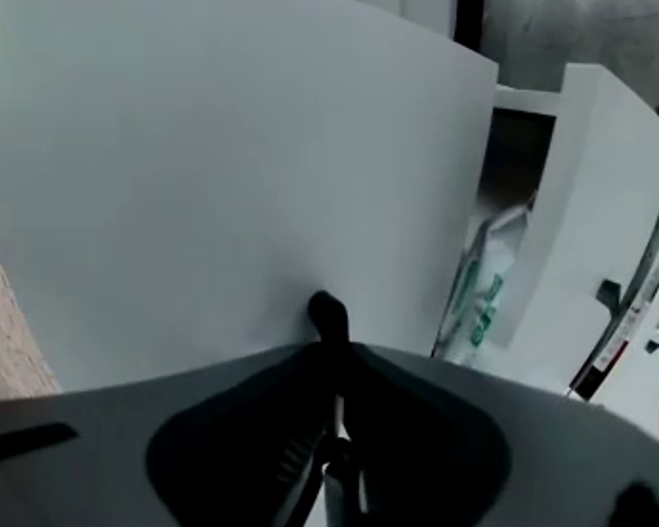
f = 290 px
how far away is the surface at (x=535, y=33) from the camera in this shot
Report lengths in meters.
Its depth is about 0.415 meters.
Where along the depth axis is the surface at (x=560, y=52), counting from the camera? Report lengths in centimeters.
Estimated at 37.4 centimeters.
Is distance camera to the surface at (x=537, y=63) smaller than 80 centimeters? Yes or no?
yes
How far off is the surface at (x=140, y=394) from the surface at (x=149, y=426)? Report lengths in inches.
Looks like 0.6 inches.
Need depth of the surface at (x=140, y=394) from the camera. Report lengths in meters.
It's roughly 0.067 meters from the lens.
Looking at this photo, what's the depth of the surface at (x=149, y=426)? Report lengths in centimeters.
About 5.6 centimeters from the camera.
